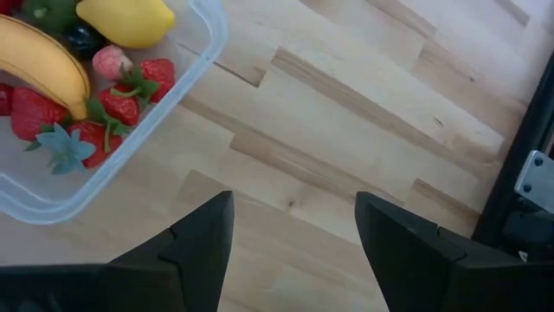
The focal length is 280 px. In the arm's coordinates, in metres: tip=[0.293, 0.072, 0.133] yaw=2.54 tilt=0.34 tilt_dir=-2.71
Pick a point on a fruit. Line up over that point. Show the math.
Fruit: pixel (52, 78)
Spot straight below the gripper: (259, 165)
Offset right in the picture ≈ -0.141 m
Offset up in the picture ≈ 0.063 m
Picture right, in the arm's axes = (cos(yaw), sin(yaw)) = (cos(2.54), sin(2.54)) = (-0.824, 0.566)
Picture up, in the arm's axes = (-sin(yaw), cos(yaw)) = (-0.566, -0.824)
Move = offset right × picture right + offset up × picture up = -0.141 × (-0.824, 0.566) + 0.063 × (-0.566, -0.824) = (0.081, -0.132) m
Goal = tip + move = (0.293, 0.072) + (0.081, -0.132) = (0.374, -0.060) m
Distance to move = √(0.081² + (-0.132)²) = 0.155 m
Already lined up (within 0.02 m)? 0.155 ≥ 0.02, so no
